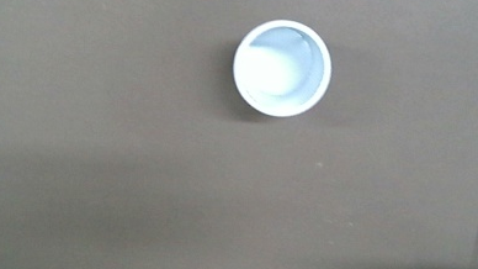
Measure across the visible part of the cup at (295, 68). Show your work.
True size ~ 9.1 cm
Edges: (233, 68), (330, 68)
Apparent size = 330 - 233 = 97 px
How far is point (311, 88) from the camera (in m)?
0.485
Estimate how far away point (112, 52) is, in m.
0.551
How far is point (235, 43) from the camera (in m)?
0.544
